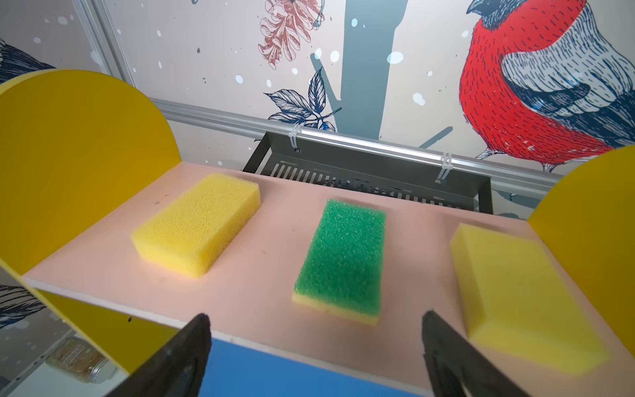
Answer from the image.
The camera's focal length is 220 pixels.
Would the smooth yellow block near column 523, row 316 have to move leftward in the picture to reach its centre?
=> yes
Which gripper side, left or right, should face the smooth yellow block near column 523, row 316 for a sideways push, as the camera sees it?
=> right
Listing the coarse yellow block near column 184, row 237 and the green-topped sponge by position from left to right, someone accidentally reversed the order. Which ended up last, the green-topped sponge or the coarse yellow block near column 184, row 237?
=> the coarse yellow block
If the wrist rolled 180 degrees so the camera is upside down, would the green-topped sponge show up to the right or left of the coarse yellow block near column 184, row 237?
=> left
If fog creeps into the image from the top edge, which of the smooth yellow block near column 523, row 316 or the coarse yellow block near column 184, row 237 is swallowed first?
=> the coarse yellow block
